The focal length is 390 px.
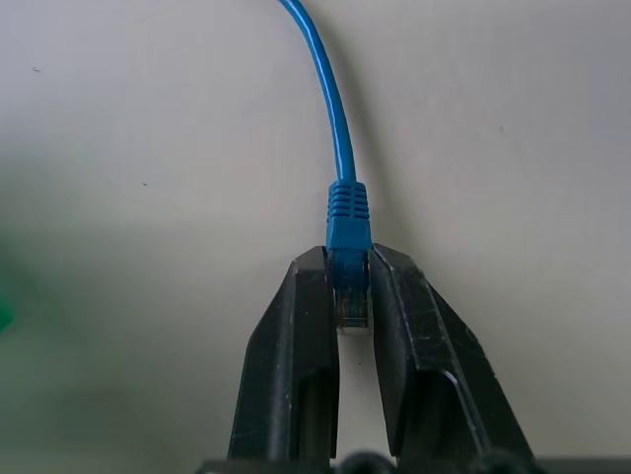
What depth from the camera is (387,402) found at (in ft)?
0.245

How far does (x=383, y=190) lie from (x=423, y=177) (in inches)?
0.51

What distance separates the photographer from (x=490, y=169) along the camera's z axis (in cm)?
11.5

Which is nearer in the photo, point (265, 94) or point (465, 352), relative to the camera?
point (465, 352)

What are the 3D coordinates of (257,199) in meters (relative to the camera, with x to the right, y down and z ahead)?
(-0.016, -0.011, 0.112)

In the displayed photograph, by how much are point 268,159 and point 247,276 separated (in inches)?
1.39

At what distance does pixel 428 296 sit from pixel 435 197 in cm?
4.8

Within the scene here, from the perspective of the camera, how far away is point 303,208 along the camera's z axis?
0.110 m

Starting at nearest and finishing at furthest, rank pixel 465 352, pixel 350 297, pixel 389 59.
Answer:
pixel 465 352 < pixel 350 297 < pixel 389 59

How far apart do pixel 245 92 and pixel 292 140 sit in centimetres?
2.3

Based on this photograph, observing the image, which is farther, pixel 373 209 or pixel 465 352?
pixel 373 209

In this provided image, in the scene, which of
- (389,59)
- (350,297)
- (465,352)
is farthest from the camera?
(389,59)

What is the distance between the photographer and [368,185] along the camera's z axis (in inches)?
4.49

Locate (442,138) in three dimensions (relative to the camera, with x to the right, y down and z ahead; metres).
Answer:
(0.039, -0.030, 0.118)

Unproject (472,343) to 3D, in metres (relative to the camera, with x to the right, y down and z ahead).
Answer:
(0.027, 0.018, 0.066)

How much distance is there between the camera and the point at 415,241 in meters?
0.109

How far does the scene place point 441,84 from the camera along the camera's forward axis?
123 mm

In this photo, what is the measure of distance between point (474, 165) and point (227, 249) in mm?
76

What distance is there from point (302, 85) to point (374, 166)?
0.114 feet

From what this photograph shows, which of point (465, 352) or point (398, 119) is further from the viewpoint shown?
point (398, 119)

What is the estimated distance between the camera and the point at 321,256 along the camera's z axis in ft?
0.288

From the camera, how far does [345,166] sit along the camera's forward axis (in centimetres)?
10.5

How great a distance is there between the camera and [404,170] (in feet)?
0.379
